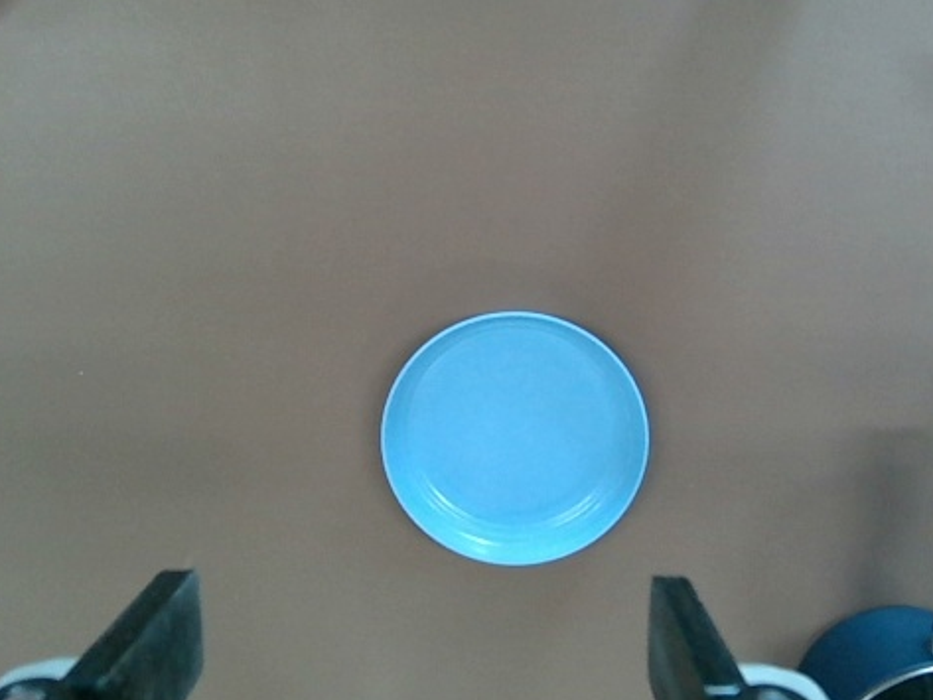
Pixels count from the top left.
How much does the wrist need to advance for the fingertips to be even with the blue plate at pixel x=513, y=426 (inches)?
Along the tool axis, the blue plate at pixel x=513, y=426 sits beyond the tool tip by 16.4 in.
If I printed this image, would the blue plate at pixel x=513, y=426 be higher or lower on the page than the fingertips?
The blue plate at pixel x=513, y=426 is higher in the image.
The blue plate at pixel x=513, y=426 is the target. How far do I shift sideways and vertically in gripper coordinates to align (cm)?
The in-plane displacement from the gripper axis to the blue plate at pixel x=513, y=426 amounts to 3.9 cm to the right and 7.3 cm down.
